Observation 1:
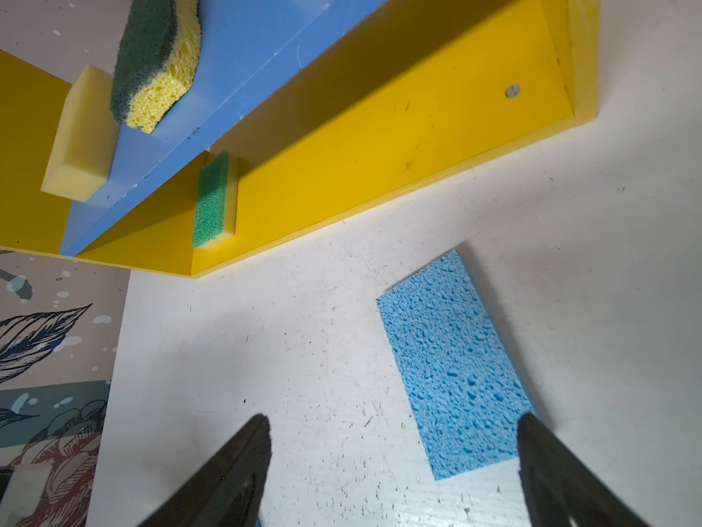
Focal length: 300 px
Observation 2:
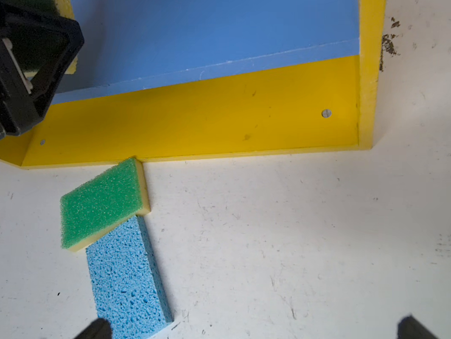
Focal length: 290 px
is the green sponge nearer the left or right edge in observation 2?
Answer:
left
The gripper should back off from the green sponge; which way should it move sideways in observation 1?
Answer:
right
